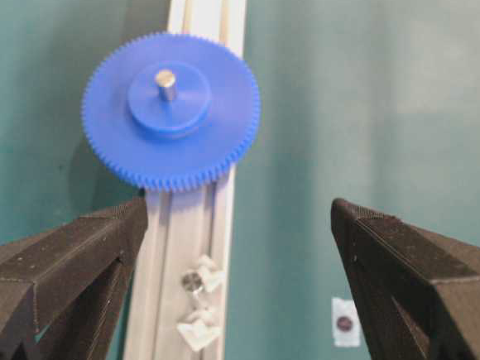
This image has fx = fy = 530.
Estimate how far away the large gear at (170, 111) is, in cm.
37.3
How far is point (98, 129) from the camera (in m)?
0.361
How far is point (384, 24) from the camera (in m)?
0.490
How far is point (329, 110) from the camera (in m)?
0.441
